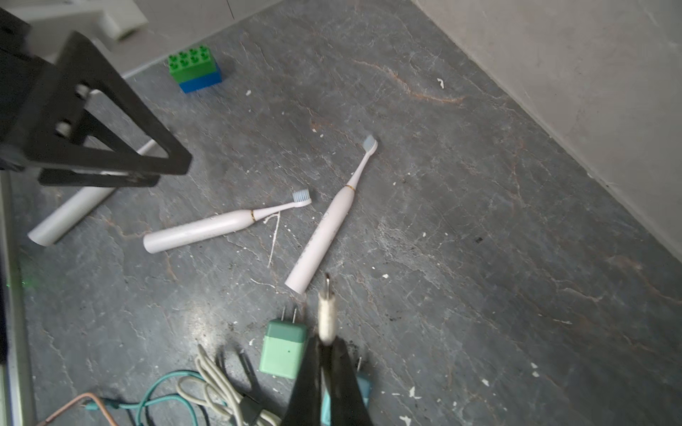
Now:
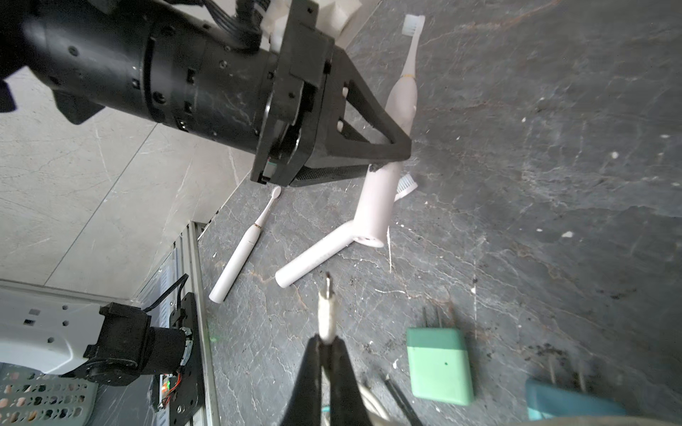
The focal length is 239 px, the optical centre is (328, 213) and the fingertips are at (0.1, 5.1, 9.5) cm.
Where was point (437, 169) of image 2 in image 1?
[330, 192]
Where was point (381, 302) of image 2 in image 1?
[253, 291]
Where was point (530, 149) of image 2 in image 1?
[389, 208]
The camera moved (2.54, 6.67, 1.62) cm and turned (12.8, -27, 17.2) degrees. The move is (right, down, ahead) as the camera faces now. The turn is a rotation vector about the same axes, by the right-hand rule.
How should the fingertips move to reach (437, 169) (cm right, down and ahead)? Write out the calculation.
In image 1: (330, 192)
Lens distortion: small
With the camera's turn undone = (330, 192) rotated by (-12.8, 27, -17.2) degrees = (452, 228)
Shift in y = 228 − 169 = 59 px
Pixels from centre = 228 − 213 = 15 px
Depth = (focal length × move down − pixels from centre × move ahead) ÷ shift = (239 × 6.67 − 15 × 1.62) ÷ 59 = (1594.13 − 24.3) ÷ 59 = 1569.83 ÷ 59 = 26.6 cm
Right of the camera ≈ 12.2 cm
Down from the camera ≈ -4.6 cm
From the fingertips = (right, down, depth) − fingertips = (12.2, -4.6, 26.6) − (0.1, 5.1, 9.5) = (12.1, -9.7, 17.1) cm
Between the fingers? no
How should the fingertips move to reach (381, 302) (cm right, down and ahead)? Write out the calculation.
In image 1: (253, 291)
Lens distortion: small
With the camera's turn undone = (253, 291) rotated by (-12.8, 27, -17.2) degrees = (403, 358)
Shift in y = 358 − 302 = 56 px
Pixels from centre = 358 − 213 = 145 px
Depth = (focal length × move down − pixels from centre × move ahead) ÷ shift = (239 × 6.67 − 145 × 1.62) ÷ 56 = (1594.13 − 234.9) ÷ 56 = 1359.23 ÷ 56 = 24.3 cm
Right of the camera ≈ 5.4 cm
Down from the camera ≈ 8.4 cm
From the fingertips = (right, down, depth) − fingertips = (5.4, 8.4, 24.3) − (0.1, 5.1, 9.5) = (5.3, 3.3, 14.8) cm
Between the fingers? no
